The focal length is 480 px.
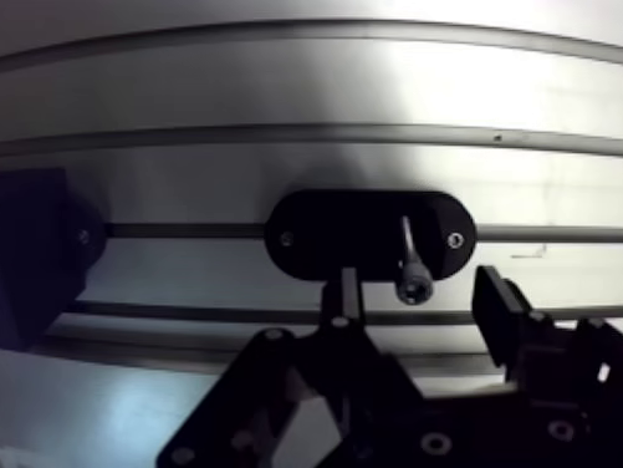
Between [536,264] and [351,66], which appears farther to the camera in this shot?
[536,264]

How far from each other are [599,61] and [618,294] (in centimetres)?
13.7

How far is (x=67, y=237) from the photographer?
236 millimetres

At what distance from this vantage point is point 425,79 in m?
0.211

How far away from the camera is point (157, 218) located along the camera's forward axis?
0.800ft

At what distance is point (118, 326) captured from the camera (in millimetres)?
272

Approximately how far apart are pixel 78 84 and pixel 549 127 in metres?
0.242

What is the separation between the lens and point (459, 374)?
254mm

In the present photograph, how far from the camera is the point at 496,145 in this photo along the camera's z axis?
22.1 centimetres

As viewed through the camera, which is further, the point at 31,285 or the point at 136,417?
the point at 136,417

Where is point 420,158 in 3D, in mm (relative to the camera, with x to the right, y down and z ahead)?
(52, -36, 224)

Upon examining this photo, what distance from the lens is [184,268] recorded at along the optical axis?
0.830ft

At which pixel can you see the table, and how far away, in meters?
(581,111), 0.208 meters

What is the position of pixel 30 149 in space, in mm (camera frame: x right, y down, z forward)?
(-162, -48, 238)

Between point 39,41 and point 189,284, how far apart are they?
16.1cm

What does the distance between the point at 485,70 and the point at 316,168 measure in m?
0.095

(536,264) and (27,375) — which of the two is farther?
(27,375)

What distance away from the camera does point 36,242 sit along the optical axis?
211 mm
